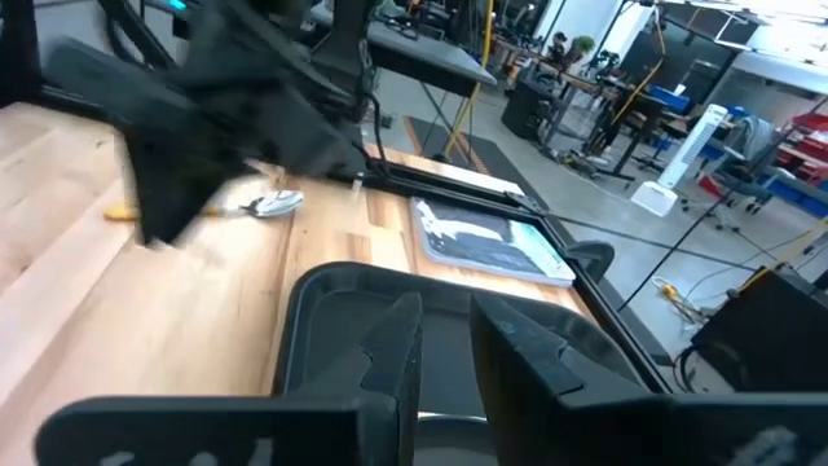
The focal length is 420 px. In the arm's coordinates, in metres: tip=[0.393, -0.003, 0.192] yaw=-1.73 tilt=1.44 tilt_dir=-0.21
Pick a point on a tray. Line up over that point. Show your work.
Tray: at (346, 291)
Where the gripper would land: below the picture
Error right in the picture ≈ -0.011 m
Error up in the picture ≈ 0.248 m
Picture right, in the arm's axes = (cos(yaw), sin(yaw)) = (cos(-1.73), sin(-1.73)) = (-0.159, -0.987)
Picture up, in the arm's axes = (-sin(yaw), cos(yaw)) = (0.987, -0.159)
Move = error right * picture right + error up * picture up = -0.011 * (-0.159, -0.987) + 0.248 * (0.987, -0.159) = (0.247, -0.029) m
Target = tip + move = (0.393, -0.003) + (0.247, -0.029) = (0.640, -0.032) m
Distance to move = sqrt(0.247^2 + (-0.029)^2) = 0.249 m
Lined up already (within 0.02 m)? 0.249 >= 0.02, so no
